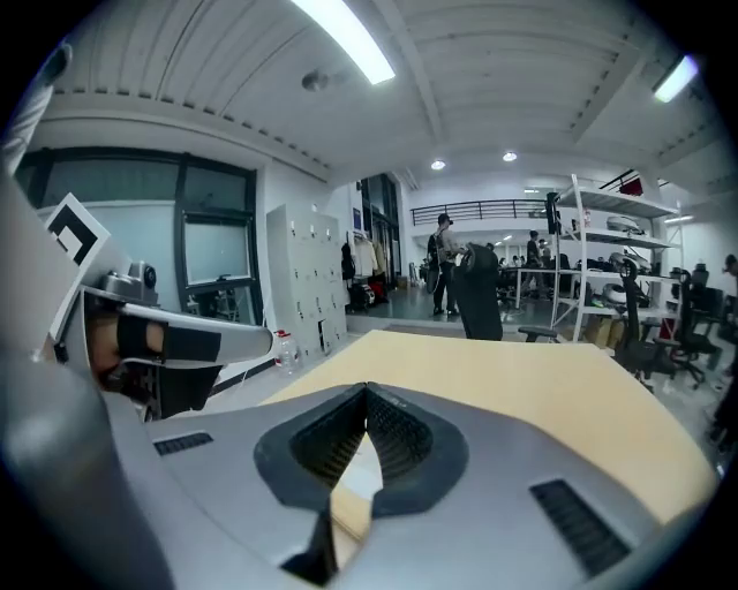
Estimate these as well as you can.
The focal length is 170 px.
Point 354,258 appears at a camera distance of 2.9m.
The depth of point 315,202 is 2.4m.
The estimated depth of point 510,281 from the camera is 2.7m.
